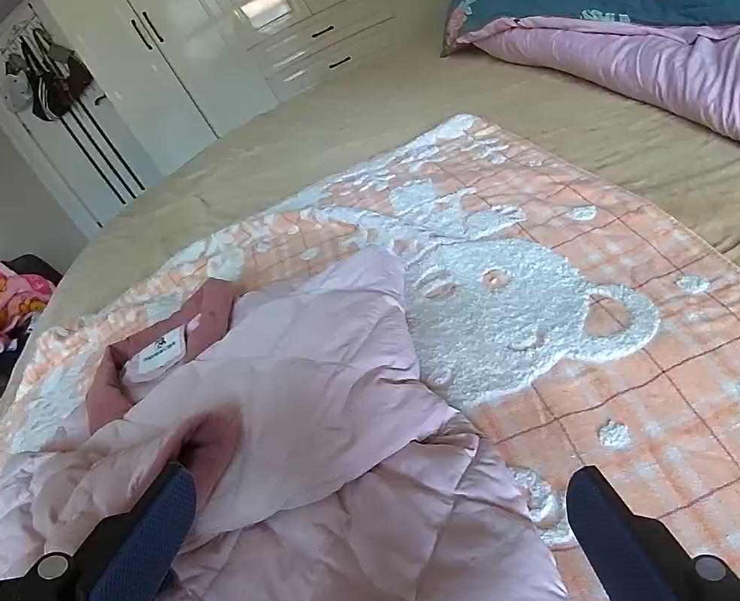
1. please estimate depth for the surface at (106, 84)
(Unit: metres)
Roughly 2.045 m.
2. please estimate depth for the surface at (158, 406)
(Unit: metres)
Roughly 0.342 m.
3. please estimate depth for the surface at (498, 486)
(Unit: metres)
Roughly 0.211 m.
